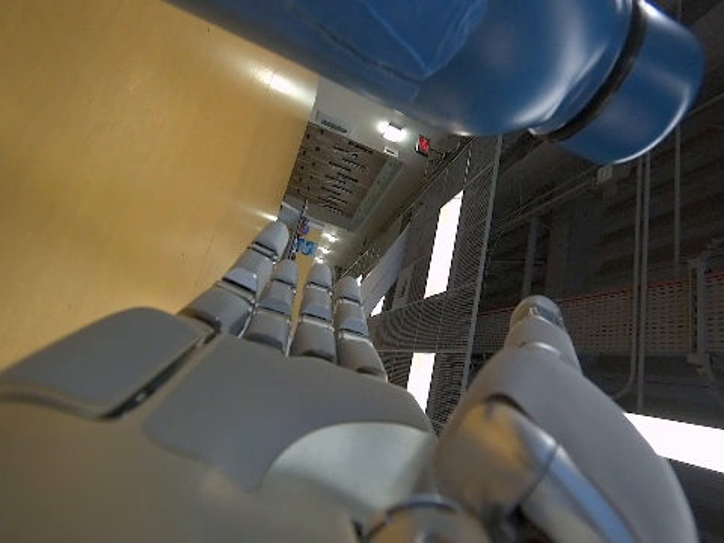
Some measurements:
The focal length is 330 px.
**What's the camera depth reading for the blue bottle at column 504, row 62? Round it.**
Maybe 9 centimeters.

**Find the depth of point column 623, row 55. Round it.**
The camera is 10 centimeters from point column 623, row 55.

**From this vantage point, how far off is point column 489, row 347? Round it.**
297 centimeters, roughly.

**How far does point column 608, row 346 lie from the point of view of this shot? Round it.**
Around 188 centimeters.

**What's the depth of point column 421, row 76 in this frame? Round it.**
Its depth is about 9 centimeters.

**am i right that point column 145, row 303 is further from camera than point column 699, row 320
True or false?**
False.

